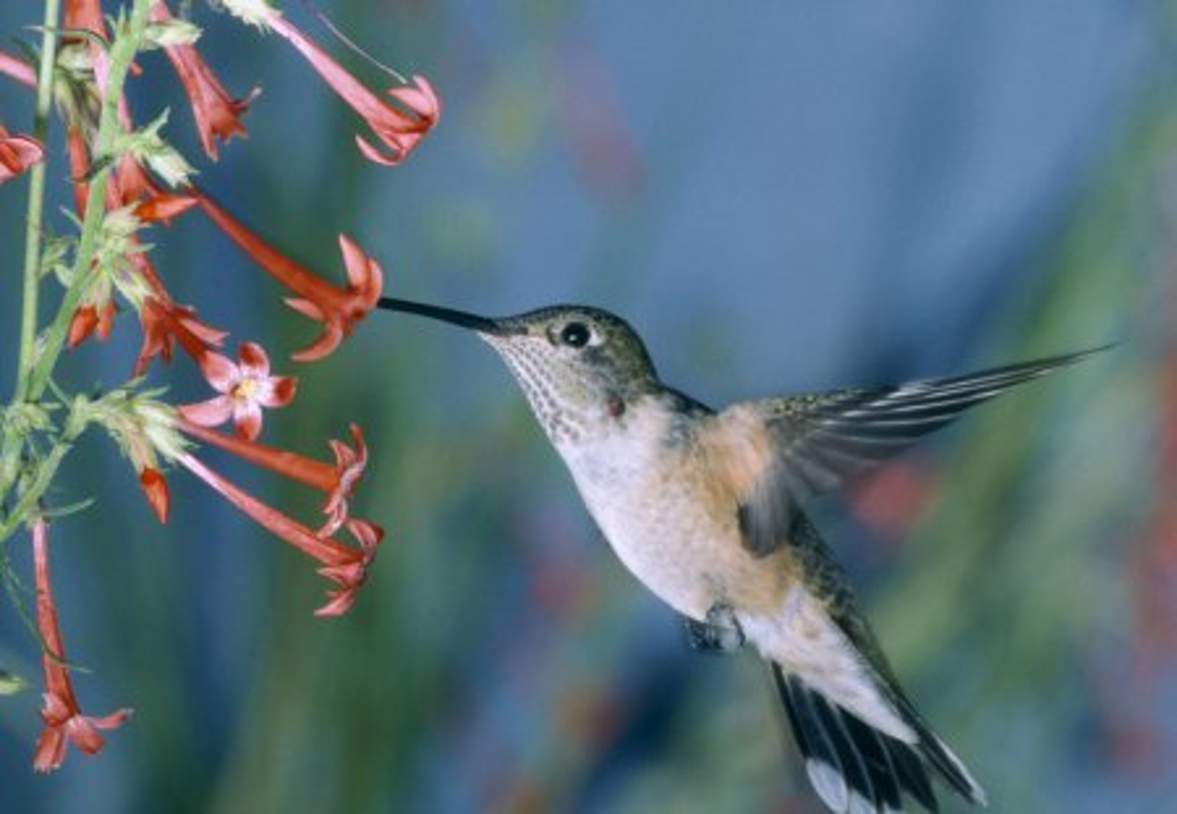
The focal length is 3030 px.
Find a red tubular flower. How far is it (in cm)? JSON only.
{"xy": [61, 676], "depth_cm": 31.5}
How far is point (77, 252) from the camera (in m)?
0.294
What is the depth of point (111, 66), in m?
0.292
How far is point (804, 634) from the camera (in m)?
0.429
